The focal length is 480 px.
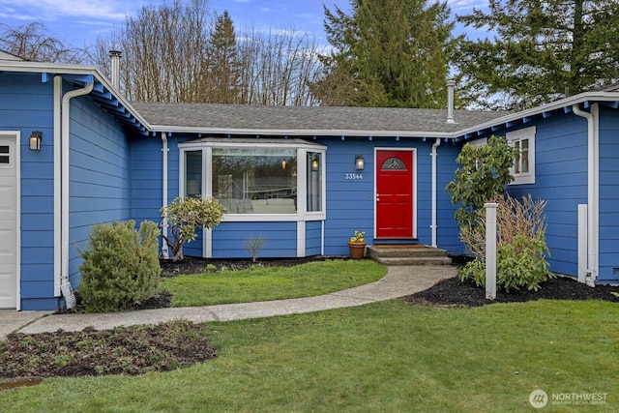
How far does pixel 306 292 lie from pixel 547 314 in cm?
276

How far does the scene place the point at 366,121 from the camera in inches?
409

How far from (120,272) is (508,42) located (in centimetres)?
1812

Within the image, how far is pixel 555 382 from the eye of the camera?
318 cm

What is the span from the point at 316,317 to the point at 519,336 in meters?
1.89

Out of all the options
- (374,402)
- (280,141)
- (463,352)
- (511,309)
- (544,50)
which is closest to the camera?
(374,402)

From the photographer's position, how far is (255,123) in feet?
31.9

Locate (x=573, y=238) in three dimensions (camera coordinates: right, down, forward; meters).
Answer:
(3.76, 0.45, 6.89)

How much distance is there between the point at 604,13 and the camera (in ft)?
56.1

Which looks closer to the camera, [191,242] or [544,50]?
[191,242]

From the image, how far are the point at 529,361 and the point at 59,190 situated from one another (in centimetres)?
485

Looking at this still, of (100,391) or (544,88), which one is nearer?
(100,391)

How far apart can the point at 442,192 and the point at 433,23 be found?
53.1 ft

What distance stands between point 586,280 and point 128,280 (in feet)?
19.2

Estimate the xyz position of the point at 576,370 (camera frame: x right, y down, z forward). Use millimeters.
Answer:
(1868, 1148, 3375)

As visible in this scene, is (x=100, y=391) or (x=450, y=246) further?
(x=450, y=246)

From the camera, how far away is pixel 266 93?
18469 mm

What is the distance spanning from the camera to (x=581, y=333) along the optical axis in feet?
14.0

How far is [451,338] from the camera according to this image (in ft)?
13.6

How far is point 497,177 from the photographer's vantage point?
8227mm

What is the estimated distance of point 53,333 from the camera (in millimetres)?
4316

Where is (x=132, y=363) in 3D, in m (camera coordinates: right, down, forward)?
(-1.29, 1.15, 3.54)

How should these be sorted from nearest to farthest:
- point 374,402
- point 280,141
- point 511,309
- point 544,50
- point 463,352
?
point 374,402, point 463,352, point 511,309, point 280,141, point 544,50
